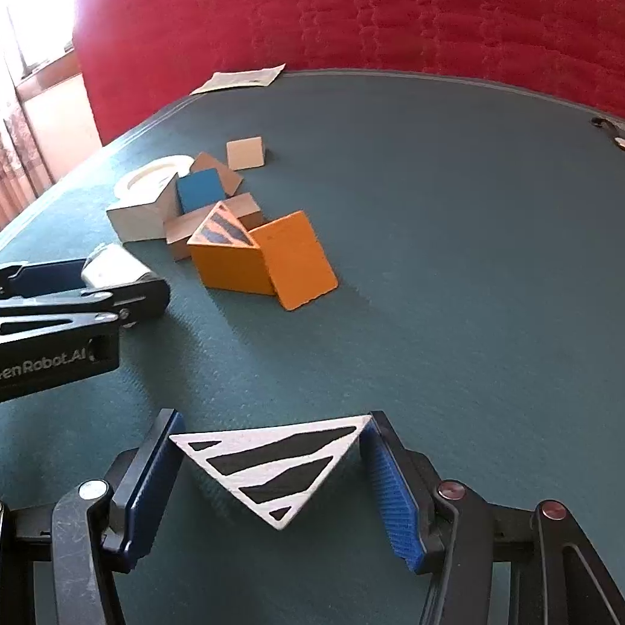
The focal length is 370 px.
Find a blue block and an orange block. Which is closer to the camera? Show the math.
Blue block: pixel (200, 189), depth ≈ 24.1 cm
Orange block: pixel (298, 266), depth ≈ 17.7 cm
Depths: 17.7 < 24.1
Closer to the camera: orange block
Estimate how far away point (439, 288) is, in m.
0.17
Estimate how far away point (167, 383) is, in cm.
16.1
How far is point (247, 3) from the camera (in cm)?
48.5
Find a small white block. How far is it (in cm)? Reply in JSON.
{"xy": [244, 153], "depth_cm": 29.0}
